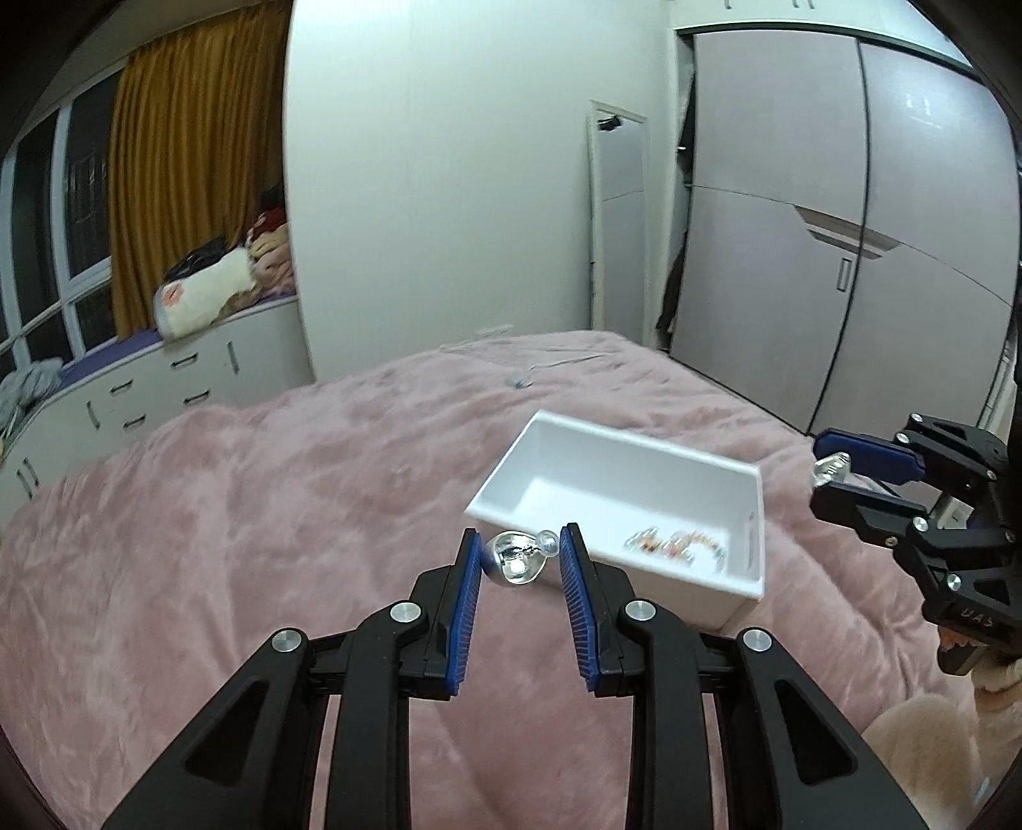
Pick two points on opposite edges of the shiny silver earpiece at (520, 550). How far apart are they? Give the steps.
Real size ≈ 1.7 cm
Edge pixels: (520, 585), (521, 532)
Size in the image = √((521 - 520)² + (585 - 532)²) = 53 px
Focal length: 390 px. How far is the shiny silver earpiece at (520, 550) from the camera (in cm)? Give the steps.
Distance from the camera = focal length × real size / size in the image = 390 × 1.7 / 53 = 12.5 cm
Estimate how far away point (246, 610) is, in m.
0.317
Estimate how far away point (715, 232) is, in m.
1.524
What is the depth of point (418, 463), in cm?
55.0
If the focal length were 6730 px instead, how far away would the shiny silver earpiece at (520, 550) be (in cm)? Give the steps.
Distance from the camera = focal length × real size / size in the image = 6730 × 1.7 / 53 = 215.9 cm
